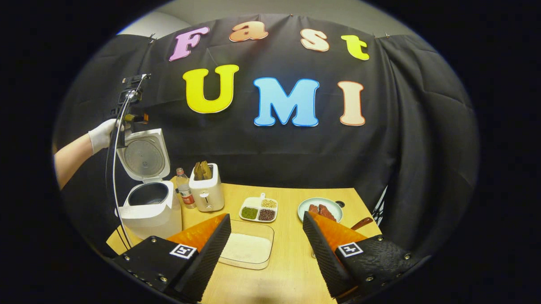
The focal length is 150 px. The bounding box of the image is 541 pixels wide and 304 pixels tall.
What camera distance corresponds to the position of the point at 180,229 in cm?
36.1

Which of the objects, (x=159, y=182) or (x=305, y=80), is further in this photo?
(x=305, y=80)

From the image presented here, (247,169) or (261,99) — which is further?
(247,169)

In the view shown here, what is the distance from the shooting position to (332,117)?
0.73 meters

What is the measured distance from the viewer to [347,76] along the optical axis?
65.9cm

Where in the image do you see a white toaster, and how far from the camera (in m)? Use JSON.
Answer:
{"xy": [208, 194], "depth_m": 0.487}

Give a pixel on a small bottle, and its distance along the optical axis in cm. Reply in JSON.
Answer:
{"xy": [185, 195], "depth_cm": 49.9}

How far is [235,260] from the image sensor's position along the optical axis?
0.30 metres

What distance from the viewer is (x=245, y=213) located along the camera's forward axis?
0.54 metres

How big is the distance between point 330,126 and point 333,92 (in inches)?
8.76

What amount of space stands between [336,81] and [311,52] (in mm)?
247

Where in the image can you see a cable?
[113,171]

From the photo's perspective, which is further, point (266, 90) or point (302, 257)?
point (266, 90)

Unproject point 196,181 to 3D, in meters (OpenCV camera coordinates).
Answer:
(-0.289, 0.129, 0.502)

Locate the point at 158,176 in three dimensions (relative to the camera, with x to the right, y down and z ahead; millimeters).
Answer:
(-464, 113, 454)

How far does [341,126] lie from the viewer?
74.2 centimetres

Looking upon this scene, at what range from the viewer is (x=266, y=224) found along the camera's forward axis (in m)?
0.49

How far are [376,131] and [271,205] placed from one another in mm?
799

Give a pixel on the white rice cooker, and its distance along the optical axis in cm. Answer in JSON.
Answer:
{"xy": [152, 208], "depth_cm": 29.7}

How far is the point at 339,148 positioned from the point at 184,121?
3.015 feet

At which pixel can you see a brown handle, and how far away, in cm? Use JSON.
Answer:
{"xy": [361, 223], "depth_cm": 29.8}

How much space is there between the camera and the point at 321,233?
91mm
